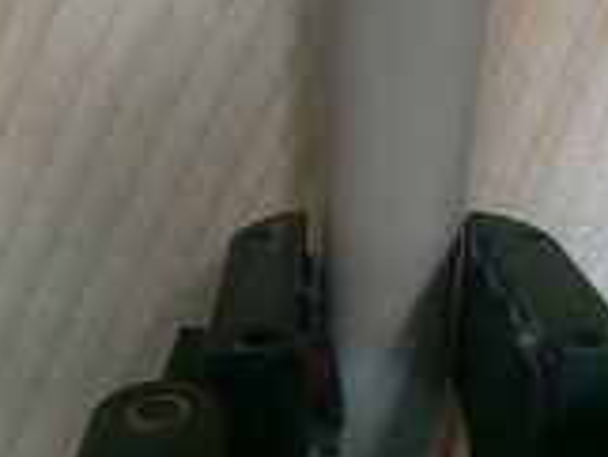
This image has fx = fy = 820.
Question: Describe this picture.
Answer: A close-up of a smooth, pale grey, rod-like object between two dark gripper jaws, with light wood grain behind it.

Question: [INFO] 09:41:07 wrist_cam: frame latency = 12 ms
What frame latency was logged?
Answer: The logged frame latency was 12 ms.

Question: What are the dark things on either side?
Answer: They are the two jaws of a gripper.

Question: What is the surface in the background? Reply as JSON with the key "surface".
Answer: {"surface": "light wood with visible grain"}

Question: So how far away from us is point column 500, row 145 in this picture, in cm?
Answer: ~11.5 centimetres

Question: How far does point column 545, row 432 sit from the spot at column 409, row 88, in cm?
Answer: ~3.6 centimetres

Question: How far off is point column 186, row 103 from point column 594, row 9, in cm?
Answer: ~5.9 centimetres

